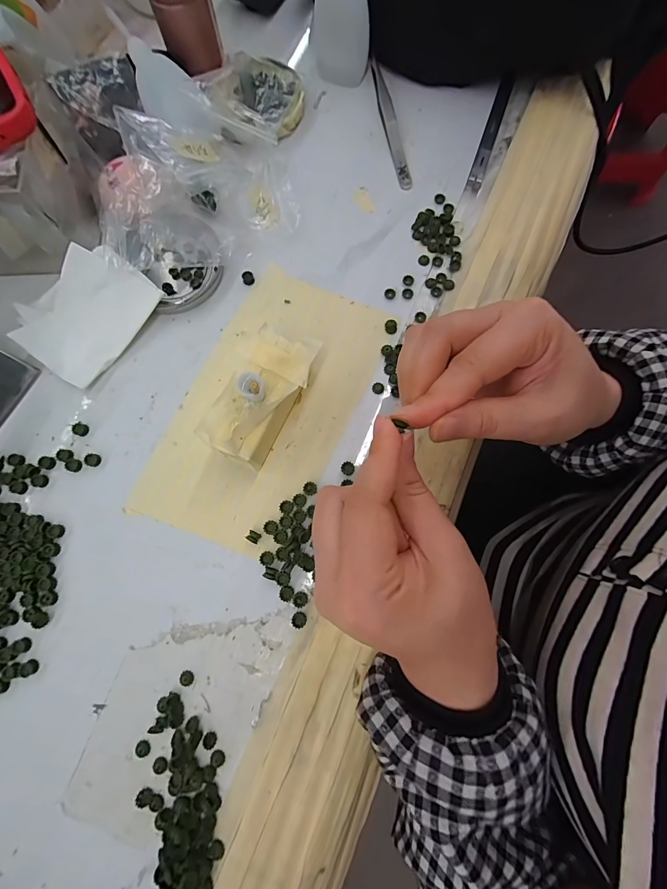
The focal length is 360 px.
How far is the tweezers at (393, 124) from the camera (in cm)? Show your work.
Edge pixels: (372, 59), (408, 190)
True size across the line of sight ≈ 11.2 cm
Size in pixels = √((408 - 372)² + (190 - 59)²) = 136 px
Distance from the camera = focal length × true size / size in pixels = 360 × 11.2 / 136 = 29.6 cm
